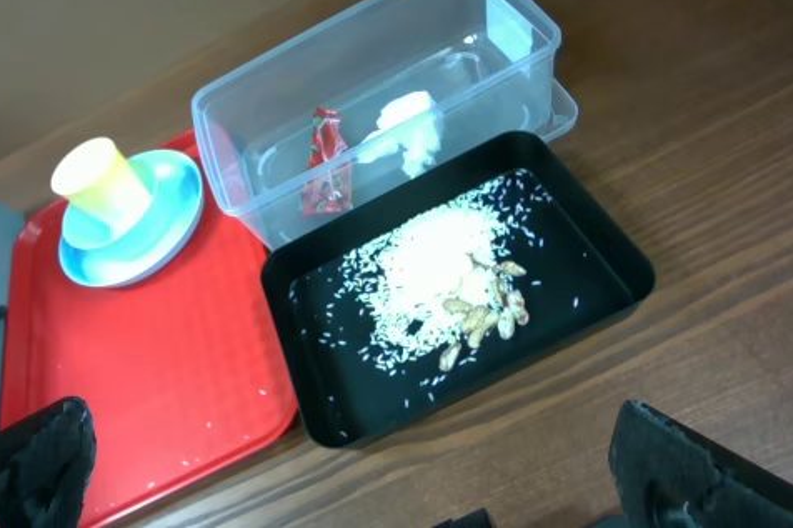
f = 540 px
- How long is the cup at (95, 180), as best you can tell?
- 0.099 m.
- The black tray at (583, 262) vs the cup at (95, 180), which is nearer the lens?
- The black tray.
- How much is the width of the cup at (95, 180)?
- 0.070 m.
